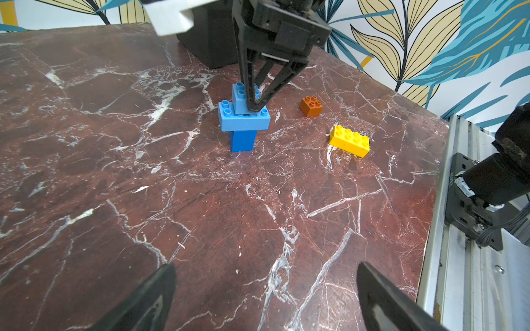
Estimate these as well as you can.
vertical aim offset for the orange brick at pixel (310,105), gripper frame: Up by 2.1cm.
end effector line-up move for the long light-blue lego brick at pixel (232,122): Left by 3.9cm and up by 2.7cm.
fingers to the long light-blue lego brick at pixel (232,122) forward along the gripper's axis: 16.6cm.
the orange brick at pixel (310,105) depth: 35.9cm.
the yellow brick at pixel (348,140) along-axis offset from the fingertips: 23.9cm.
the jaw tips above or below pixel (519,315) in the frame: Above.
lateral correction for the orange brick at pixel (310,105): Right.
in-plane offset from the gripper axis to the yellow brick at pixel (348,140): Right by 14.4cm and down by 2.3cm.
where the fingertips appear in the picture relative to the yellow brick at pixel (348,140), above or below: Below.
